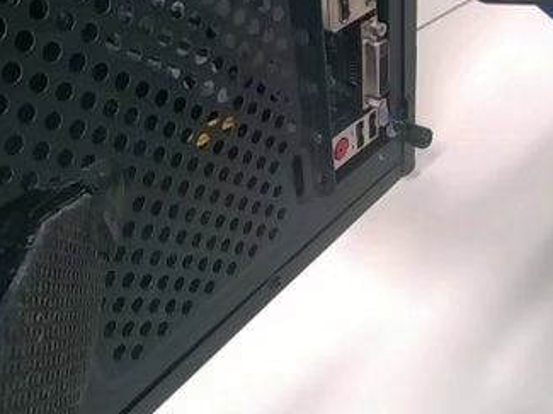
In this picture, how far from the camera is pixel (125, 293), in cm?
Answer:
Approximately 19 centimetres.
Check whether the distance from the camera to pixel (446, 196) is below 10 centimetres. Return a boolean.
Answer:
False
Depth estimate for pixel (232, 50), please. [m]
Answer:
Approximately 0.19 metres.
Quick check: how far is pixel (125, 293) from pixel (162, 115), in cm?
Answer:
Approximately 5 centimetres.
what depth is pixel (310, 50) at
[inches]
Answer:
Approximately 9 inches.
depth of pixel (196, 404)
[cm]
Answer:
Approximately 23 centimetres.
